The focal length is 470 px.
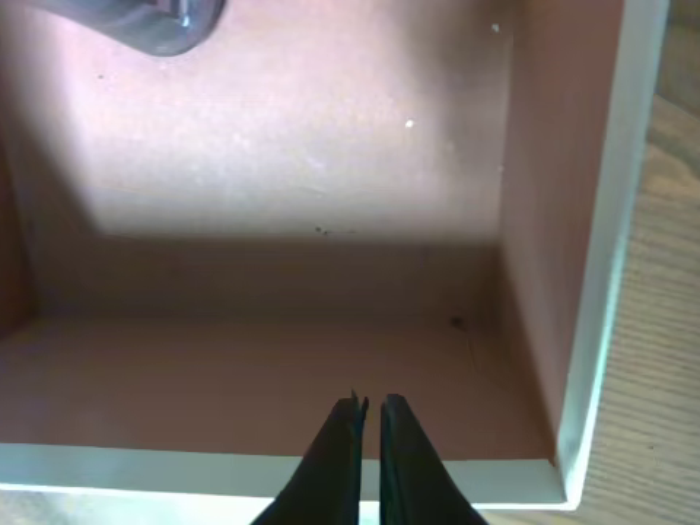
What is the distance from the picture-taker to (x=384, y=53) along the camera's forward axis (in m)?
0.16

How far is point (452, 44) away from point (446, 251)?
0.07 meters

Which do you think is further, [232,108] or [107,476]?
[232,108]

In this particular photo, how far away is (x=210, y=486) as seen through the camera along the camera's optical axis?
120mm

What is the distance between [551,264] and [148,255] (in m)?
0.15

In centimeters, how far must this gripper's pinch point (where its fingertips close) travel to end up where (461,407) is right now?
5.4

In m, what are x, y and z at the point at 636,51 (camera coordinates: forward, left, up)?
(0.086, -0.054, 0.040)

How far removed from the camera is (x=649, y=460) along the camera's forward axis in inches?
7.92

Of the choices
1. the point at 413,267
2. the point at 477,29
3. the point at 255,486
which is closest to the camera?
the point at 255,486

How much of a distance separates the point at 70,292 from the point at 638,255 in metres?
0.23

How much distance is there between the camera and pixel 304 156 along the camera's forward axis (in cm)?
17.3

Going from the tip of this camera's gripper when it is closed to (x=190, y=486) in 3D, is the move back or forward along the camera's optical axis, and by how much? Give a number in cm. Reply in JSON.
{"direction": "forward", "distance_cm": 2.6}

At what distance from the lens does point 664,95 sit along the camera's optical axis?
0.16 m

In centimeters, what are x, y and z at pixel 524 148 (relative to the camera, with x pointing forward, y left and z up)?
(14.3, -5.4, 3.5)

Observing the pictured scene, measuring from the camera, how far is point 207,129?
17.3 cm

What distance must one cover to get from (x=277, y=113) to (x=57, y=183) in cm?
9.1

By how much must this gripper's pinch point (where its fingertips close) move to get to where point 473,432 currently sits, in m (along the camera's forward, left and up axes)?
(0.034, -0.030, -0.012)

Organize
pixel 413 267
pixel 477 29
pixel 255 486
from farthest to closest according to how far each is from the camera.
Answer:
pixel 413 267 → pixel 477 29 → pixel 255 486

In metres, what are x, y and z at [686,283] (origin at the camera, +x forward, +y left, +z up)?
(0.175, -0.129, -0.008)

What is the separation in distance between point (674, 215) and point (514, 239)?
6.7cm

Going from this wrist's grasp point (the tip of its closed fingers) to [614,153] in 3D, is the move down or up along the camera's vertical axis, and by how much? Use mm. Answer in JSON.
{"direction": "up", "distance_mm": 56}

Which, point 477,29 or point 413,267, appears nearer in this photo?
point 477,29

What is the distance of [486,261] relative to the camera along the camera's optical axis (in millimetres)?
179

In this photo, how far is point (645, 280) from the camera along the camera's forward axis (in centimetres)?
17.7

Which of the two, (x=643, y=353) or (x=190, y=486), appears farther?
(x=643, y=353)

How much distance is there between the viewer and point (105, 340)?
0.18 metres

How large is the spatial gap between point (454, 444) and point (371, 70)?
0.400ft
